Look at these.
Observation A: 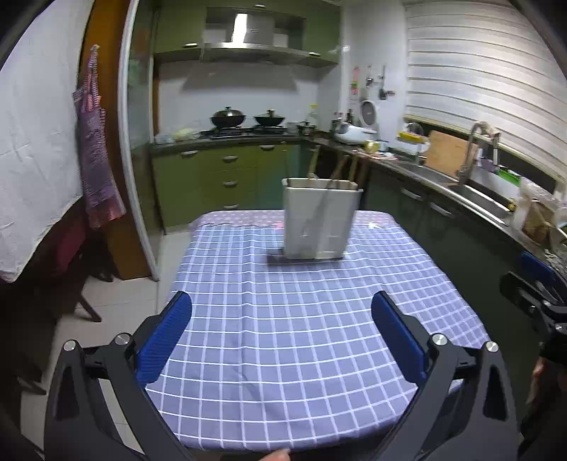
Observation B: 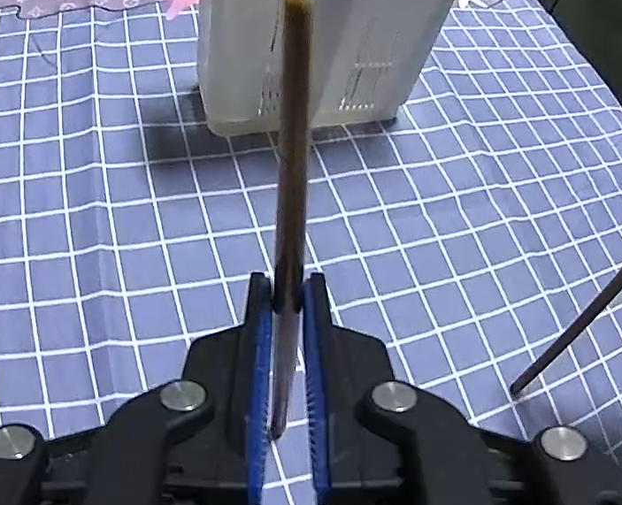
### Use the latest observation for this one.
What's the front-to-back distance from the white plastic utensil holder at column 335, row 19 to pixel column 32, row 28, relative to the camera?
82 millimeters

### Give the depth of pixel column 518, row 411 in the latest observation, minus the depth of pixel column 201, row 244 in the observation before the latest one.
-208 millimeters

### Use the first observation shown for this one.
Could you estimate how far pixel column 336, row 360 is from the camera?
261 millimeters

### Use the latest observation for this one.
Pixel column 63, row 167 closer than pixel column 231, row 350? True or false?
false

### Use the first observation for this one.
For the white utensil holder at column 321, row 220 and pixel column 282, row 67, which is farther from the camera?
pixel column 282, row 67

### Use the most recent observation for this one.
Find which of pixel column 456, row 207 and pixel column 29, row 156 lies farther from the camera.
pixel column 456, row 207

